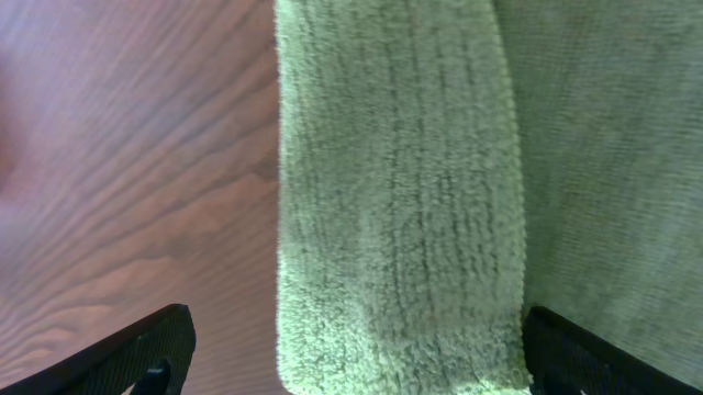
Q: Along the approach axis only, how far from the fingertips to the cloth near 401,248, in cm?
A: 1.6 centimetres.
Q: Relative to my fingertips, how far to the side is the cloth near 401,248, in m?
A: Right by 0.014 metres.
